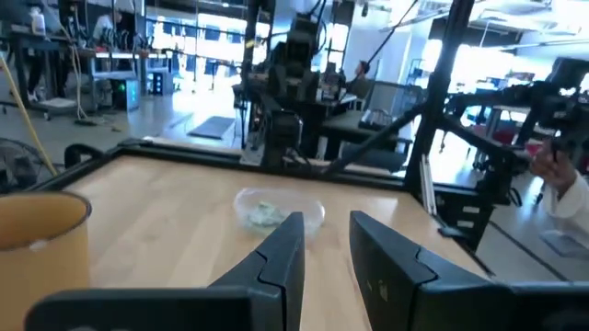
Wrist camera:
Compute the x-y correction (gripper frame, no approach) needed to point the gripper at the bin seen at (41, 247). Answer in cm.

left: 22.8 / down: 9.4

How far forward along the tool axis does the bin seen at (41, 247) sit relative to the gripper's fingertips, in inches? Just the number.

4.6

